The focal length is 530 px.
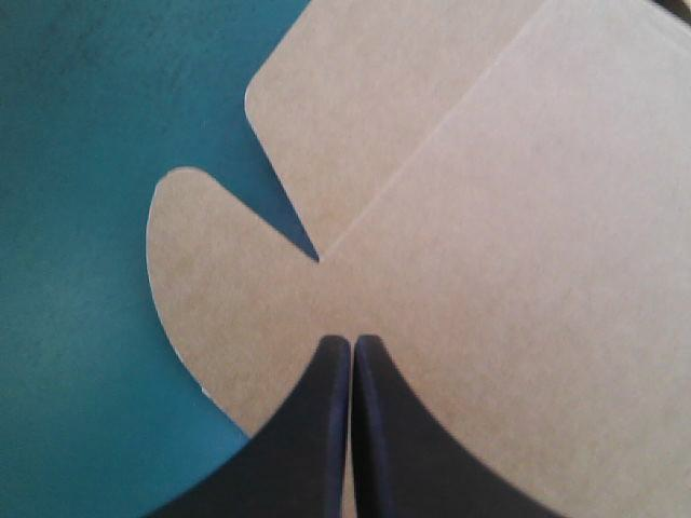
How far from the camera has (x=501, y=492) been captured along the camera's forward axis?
6.5 cm

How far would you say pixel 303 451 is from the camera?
0.07m

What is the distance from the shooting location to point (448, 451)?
2.98 inches

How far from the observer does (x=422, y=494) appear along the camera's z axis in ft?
0.21

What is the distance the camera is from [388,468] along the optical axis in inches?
2.77

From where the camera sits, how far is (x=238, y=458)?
0.07m

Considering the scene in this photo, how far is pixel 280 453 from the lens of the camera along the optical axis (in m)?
0.07

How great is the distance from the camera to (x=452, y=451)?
0.249 ft

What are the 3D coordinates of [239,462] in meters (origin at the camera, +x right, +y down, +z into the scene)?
(-0.014, 0.031, 0.072)

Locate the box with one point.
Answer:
[486,216]
